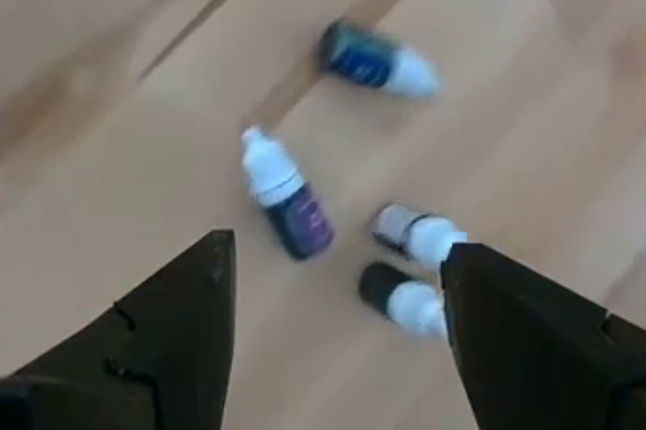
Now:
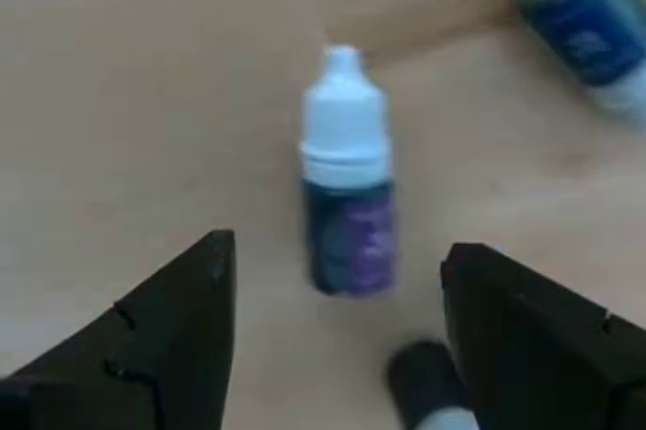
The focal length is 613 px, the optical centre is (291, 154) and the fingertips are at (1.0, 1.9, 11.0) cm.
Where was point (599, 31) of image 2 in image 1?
[365, 63]
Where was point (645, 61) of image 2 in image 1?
[393, 66]
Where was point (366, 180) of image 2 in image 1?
[294, 189]
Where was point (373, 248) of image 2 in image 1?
[315, 222]
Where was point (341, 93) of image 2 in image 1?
[260, 151]
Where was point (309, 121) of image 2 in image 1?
[250, 175]
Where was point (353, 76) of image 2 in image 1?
[262, 140]
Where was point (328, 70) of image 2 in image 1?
[248, 145]
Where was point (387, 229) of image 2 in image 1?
[317, 208]
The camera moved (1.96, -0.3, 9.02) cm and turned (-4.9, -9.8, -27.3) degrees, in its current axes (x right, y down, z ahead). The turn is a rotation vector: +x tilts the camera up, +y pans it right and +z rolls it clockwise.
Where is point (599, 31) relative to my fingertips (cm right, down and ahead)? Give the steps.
In image 1: (365, 63)
Lens distortion: small
Corrected for the turn = (365, 63) rotated by (4.9, 9.8, 27.3) degrees = (521, 78)
Disparity in x = 521 - 599 = -78 px
Pixels from centre = 521 - 291 = 230 px
Depth = (focal length * move right - pixels from centre * move ahead) / disparity = (613 * 1.96 - 230 * 9.02) / (-78) = (1201.48 - 2074.6) / (-78) = -873.12 / (-78) = 11.2 cm
Right of the camera = (x - centre x) * depth / focal length = (599 - 291) * 11.2 / 613 = 5.6 cm
Down from the camera = (y - centre y) * depth / focal length = (31 - 154) * 11.2 / 613 = -2.2 cm
Offset = (right, down, depth) - fingertips = (5.6, -2.2, 11.2) - (1.0, 1.9, 11.0) = (4.6, -4.1, 0.2) cm
Would the fingertips close on that exact spot? no
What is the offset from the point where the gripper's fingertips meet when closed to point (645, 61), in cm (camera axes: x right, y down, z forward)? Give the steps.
In image 1: (393, 66)
Lens distortion: small
Corrected for the turn = (393, 66) rotated by (4.9, 9.8, 27.3) degrees = (547, 94)
Disparity in x = 547 - 645 = -98 px
Pixels from centre = 547 - 291 = 256 px
Depth = (focal length * move right - pixels from centre * move ahead) / disparity = (613 * 1.96 - 256 * 9.02) / (-98) = (1201.48 - 2309.12) / (-98) = -1107.64 / (-98) = 11.3 cm
Right of the camera = (x - centre x) * depth / focal length = (645 - 291) * 11.3 / 613 = 6.5 cm
Down from the camera = (y - centre y) * depth / focal length = (61 - 154) * 11.3 / 613 = -1.7 cm
Offset = (right, down, depth) - fingertips = (6.5, -1.7, 11.3) - (1.0, 1.9, 11.0) = (5.5, -3.6, 0.3) cm
Would the fingertips close on that exact spot? no
